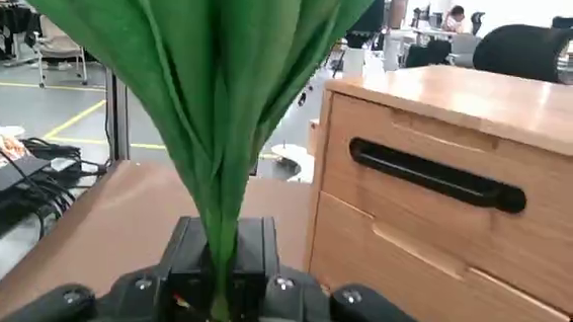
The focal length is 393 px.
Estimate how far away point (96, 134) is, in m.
3.306
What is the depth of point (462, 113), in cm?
40.7
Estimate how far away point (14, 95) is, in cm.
420.2
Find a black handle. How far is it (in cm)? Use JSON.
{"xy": [437, 175], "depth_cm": 41.6}
